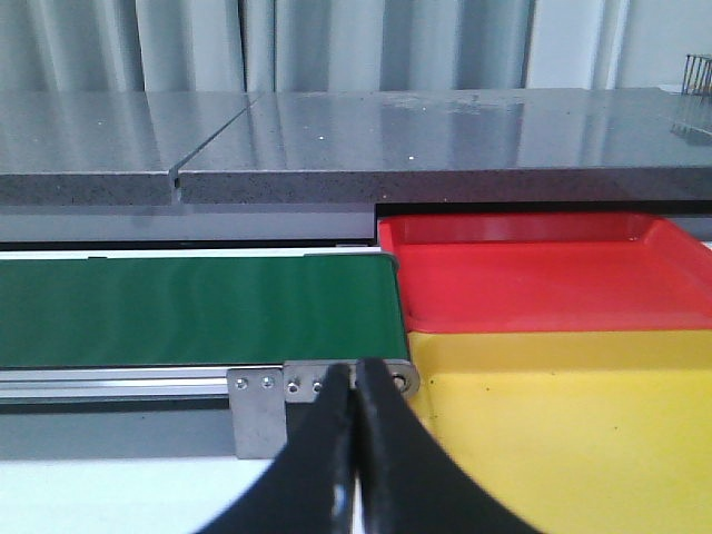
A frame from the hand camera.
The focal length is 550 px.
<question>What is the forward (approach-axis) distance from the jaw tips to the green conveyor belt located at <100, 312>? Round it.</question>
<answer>About 25 centimeters, forward only.</answer>
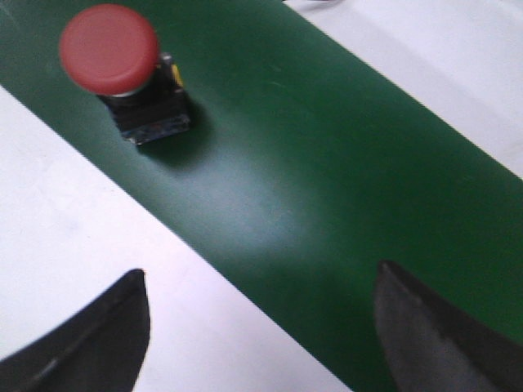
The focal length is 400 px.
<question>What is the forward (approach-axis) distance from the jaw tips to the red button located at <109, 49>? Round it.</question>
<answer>About 6 centimeters, forward only.</answer>
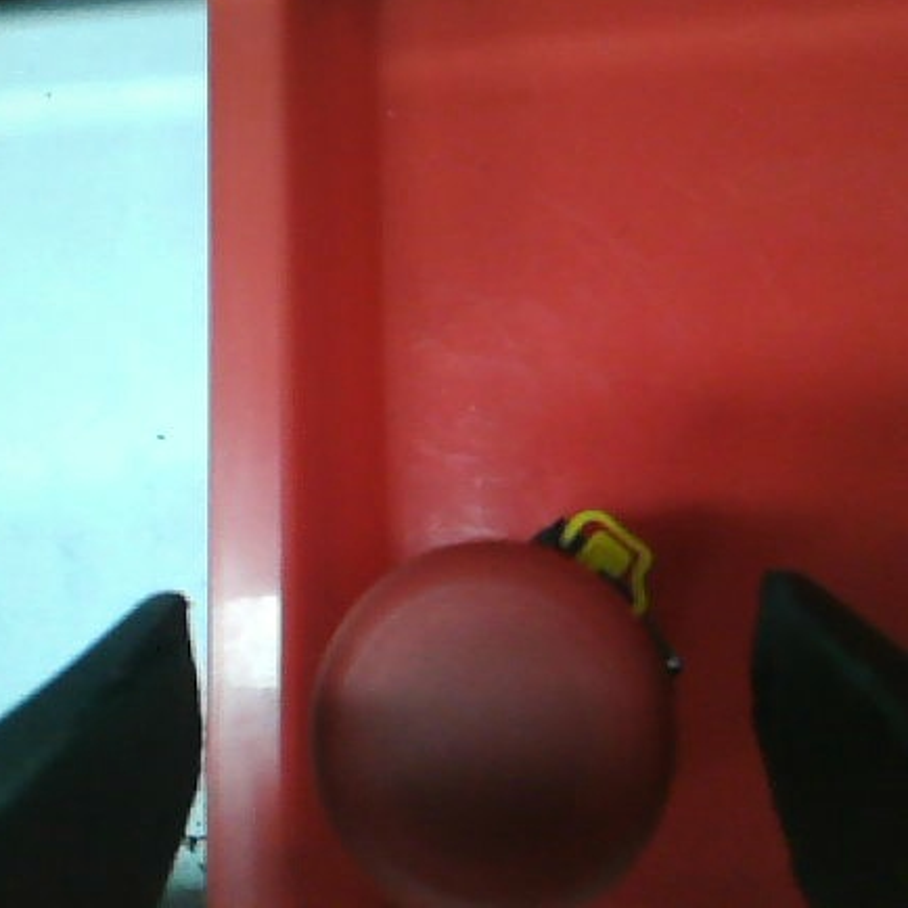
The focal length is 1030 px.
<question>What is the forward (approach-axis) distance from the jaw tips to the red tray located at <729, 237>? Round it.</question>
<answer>About 9 centimeters, forward only.</answer>
